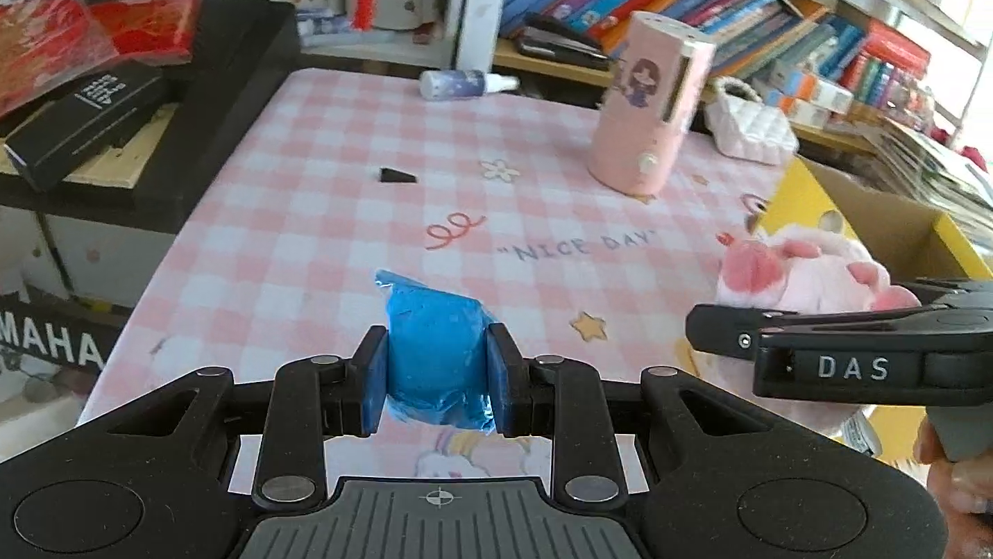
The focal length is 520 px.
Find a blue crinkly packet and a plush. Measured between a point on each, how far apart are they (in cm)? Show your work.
Blue crinkly packet: pixel (432, 350), depth: about 12.2 cm
Plush: pixel (799, 275), depth: about 15.5 cm
Offset in the image plane: about 13.2 cm
Depth offset = 15.5 - 12.2 = 3.3 cm
Straight-line distance = sqrt(offset in the image plane^2 + depth offset^2) = sqrt(13.2^2 + 3.3^2) = 13.6 cm
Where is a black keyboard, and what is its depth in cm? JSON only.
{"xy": [164, 107], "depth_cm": 45.2}
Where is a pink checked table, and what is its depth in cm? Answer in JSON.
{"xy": [337, 176], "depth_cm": 44.0}
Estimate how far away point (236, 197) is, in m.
0.40
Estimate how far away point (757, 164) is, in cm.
61.2
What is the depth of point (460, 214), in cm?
42.3
